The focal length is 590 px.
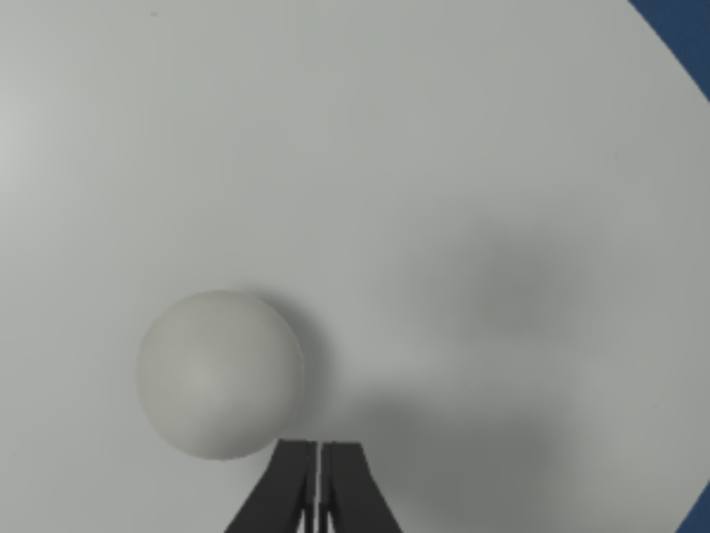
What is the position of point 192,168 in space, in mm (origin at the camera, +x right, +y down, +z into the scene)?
(-68, -42, 240)

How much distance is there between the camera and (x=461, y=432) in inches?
11.62

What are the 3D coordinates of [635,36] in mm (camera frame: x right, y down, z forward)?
(163, -136, 299)

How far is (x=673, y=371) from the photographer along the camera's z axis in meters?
0.338

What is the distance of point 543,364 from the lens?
12.01 inches

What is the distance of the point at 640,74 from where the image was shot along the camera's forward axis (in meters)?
0.302

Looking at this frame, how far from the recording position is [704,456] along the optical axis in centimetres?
36.3

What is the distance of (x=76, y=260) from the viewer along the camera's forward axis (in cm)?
23.0

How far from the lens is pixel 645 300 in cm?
32.2

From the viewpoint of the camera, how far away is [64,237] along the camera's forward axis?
22.7 centimetres

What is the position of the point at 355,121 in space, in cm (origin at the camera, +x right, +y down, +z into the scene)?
(0.0, -6.5, 25.8)

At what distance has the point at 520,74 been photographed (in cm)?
27.9
